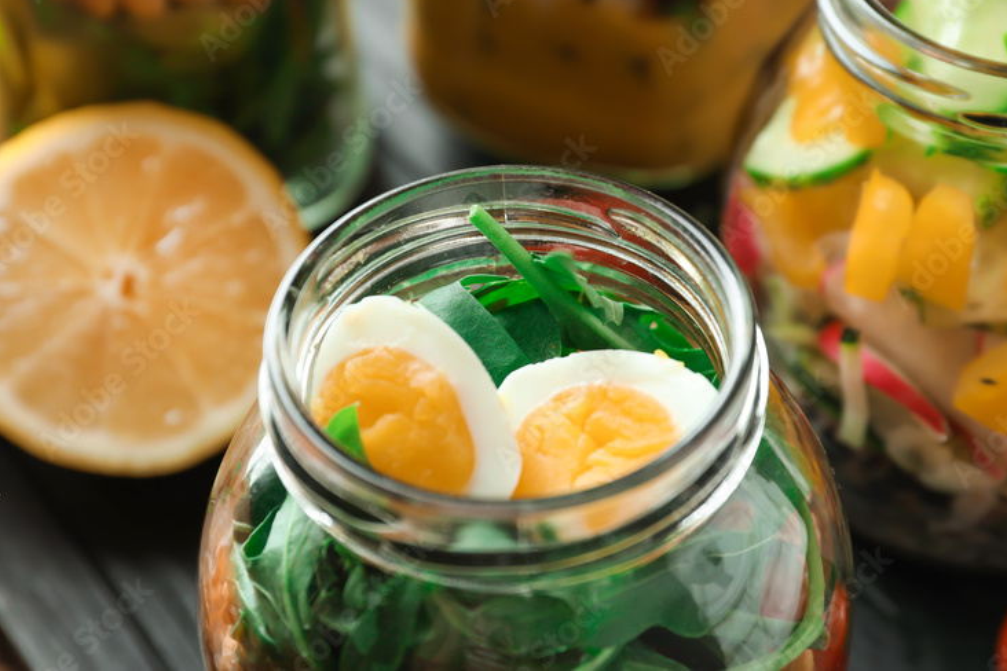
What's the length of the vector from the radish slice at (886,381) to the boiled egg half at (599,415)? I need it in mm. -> 93 millimetres.
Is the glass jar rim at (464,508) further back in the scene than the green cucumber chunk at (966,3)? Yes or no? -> No.
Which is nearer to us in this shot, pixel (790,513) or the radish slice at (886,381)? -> Pixel (790,513).
